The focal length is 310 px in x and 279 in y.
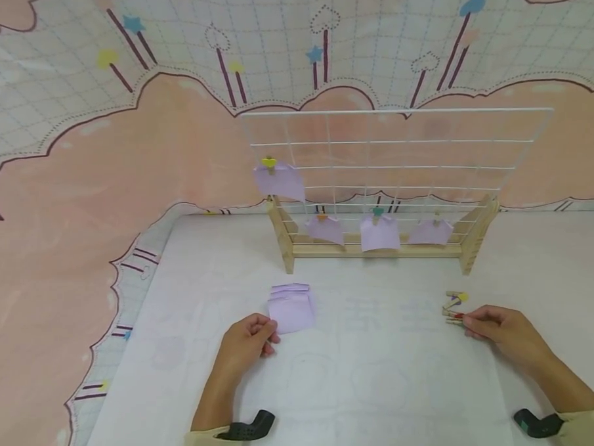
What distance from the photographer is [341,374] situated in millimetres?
530

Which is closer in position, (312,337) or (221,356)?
(221,356)

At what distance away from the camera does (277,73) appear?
1.186 feet

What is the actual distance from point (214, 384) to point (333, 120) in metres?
0.455

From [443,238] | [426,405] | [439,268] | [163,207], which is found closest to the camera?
[426,405]

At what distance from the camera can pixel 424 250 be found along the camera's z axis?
0.601m

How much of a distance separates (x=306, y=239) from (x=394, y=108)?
0.335 meters

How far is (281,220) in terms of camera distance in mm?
572

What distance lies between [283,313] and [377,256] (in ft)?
0.734

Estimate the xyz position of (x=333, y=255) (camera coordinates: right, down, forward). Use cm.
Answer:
(7.5, 7.4, 63.9)

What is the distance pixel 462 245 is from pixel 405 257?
0.113 m

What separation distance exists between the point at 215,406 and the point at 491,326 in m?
0.444

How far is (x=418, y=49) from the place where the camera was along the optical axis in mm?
330

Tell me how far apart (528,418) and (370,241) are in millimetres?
365

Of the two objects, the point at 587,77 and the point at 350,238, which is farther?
the point at 350,238

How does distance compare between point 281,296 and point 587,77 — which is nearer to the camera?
point 587,77

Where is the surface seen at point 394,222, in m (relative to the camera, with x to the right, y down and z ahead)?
(0.172, -0.001, 0.537)

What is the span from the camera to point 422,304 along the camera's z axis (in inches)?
22.40

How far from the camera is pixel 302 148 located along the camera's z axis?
1.666ft

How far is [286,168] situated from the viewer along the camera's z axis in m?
0.452

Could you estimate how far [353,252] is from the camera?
63.2 centimetres

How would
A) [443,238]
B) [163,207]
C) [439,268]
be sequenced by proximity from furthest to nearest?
[163,207] → [439,268] → [443,238]

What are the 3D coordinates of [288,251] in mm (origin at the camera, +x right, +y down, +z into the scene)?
(-15, 63, 625)
